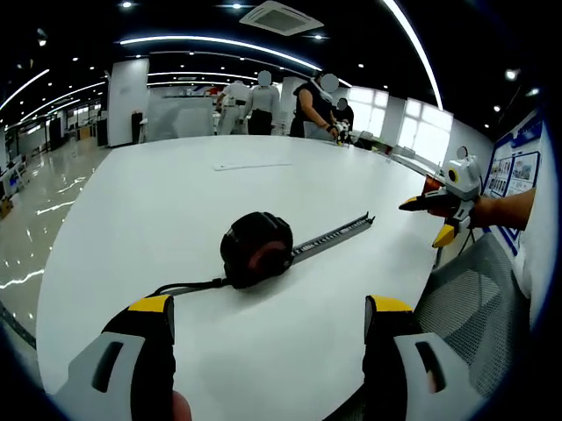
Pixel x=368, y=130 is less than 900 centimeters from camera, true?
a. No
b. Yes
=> b. Yes
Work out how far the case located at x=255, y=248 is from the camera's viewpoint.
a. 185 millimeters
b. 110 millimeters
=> a. 185 millimeters
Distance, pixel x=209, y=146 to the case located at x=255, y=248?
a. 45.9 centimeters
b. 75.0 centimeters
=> b. 75.0 centimeters
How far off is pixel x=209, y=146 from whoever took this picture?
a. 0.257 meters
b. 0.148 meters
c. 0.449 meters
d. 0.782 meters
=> d. 0.782 meters
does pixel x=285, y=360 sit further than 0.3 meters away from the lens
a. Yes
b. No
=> b. No
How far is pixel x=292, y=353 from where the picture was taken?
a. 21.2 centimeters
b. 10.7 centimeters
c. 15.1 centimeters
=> c. 15.1 centimeters
